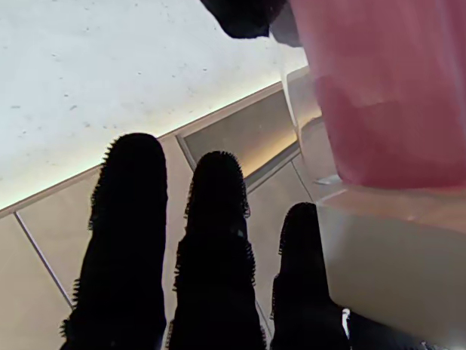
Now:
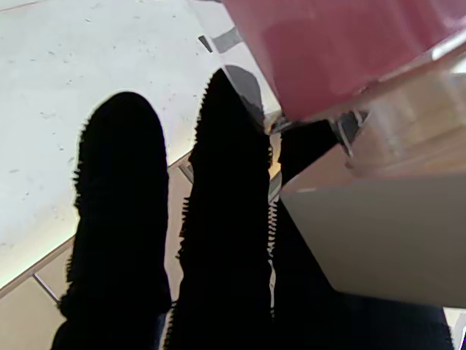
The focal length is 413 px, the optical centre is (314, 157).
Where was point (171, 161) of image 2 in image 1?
[169, 128]
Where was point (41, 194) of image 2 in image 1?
[38, 135]
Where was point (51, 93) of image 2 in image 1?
[67, 37]
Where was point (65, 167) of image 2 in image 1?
[66, 114]
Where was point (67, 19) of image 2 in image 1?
out of view
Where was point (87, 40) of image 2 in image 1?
out of view
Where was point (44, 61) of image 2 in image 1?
[65, 4]
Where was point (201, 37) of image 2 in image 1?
hidden
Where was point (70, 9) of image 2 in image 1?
out of view
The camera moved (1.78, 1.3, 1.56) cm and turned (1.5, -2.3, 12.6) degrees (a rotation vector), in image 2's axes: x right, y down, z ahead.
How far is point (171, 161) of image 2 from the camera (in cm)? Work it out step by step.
Same point in image 1: (169, 128)
Lens distortion: small
Corrected for the turn = (169, 128) rotated by (-1.5, 2.3, -12.6) degrees = (186, 169)
Disparity in x = 186 − 171 = 15 px
Pixels from centre = 186 − 314 = -128 px
Depth = (focal length × move right − pixels from centre × move ahead) / disparity = (413 × 1.78 − (-128) × 1.56) / 15 = (735.14 − (-199.68)) / 15 = 934.82 / 15 = 62.3 cm
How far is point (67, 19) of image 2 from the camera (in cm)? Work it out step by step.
Same point in image 1: out of view, so can't triangulate
Estimated depth ≈ 60.6 cm
